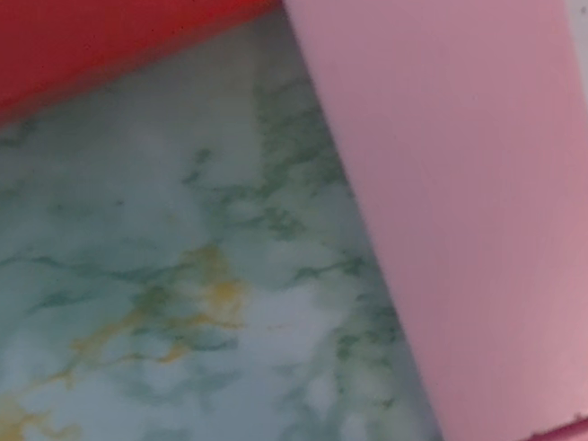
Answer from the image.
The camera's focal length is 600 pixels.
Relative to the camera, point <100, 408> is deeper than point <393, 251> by 2.6 centimetres.
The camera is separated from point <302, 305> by 9.1 centimetres.
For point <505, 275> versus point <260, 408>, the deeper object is point <260, 408>.
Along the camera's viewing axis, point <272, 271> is 9.1 centimetres out.
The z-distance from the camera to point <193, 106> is 8.7 centimetres.
